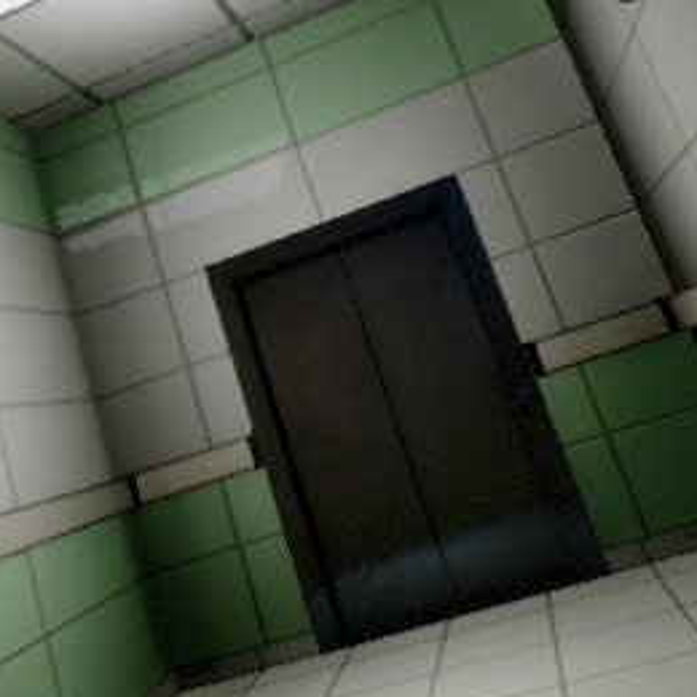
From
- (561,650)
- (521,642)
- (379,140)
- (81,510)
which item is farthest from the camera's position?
(379,140)

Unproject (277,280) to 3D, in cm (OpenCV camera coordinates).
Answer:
(-42, -42, 490)

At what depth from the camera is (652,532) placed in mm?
4459

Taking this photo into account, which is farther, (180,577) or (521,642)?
(180,577)

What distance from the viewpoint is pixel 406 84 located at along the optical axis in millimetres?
4678

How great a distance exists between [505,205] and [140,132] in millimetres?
2175

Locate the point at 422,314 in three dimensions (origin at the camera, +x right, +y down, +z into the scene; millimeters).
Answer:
(383, -217, 4766)

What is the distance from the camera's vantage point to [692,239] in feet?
12.0

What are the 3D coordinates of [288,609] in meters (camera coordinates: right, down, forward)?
(-0.34, 1.32, 4.76)

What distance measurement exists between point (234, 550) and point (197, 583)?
0.90 feet

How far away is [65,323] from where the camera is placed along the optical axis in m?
4.78

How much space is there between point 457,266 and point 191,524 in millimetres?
2025

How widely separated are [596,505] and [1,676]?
2.80m

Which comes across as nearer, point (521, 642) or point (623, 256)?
point (521, 642)

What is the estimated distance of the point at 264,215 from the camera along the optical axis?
4.81 metres

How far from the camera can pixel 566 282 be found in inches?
178

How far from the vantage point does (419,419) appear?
4764 mm

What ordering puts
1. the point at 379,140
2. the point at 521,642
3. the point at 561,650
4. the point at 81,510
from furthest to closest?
the point at 379,140, the point at 81,510, the point at 521,642, the point at 561,650

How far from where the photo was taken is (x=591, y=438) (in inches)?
177

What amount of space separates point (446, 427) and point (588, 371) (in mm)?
787

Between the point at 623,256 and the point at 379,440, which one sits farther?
the point at 379,440

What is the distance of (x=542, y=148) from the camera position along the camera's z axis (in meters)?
4.55

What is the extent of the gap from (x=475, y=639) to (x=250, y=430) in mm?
1538
